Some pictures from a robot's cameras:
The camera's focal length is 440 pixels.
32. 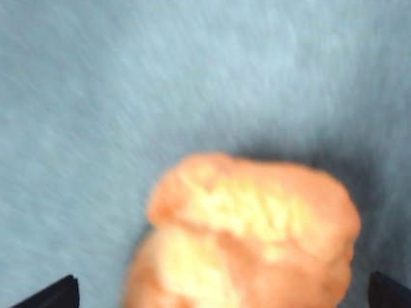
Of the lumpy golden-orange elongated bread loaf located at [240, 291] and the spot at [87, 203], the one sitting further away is the spot at [87, 203].
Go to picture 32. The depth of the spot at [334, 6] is 0.154 m.
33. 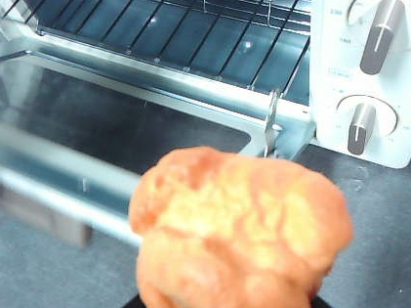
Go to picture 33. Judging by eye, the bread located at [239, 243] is 0.088 m from the camera.
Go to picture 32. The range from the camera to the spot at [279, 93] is 0.150 m.
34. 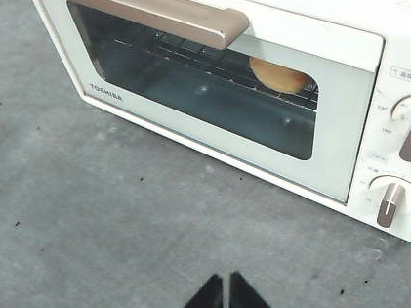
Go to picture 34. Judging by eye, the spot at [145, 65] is 0.499 m from the camera.
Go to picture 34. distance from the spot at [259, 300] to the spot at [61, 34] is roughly 0.377 m
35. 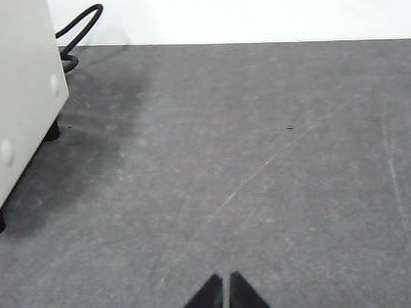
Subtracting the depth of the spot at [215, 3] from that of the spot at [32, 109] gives -0.309 m.
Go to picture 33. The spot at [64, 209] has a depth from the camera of 0.220 m.
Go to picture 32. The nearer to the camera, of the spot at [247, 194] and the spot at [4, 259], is the spot at [247, 194].
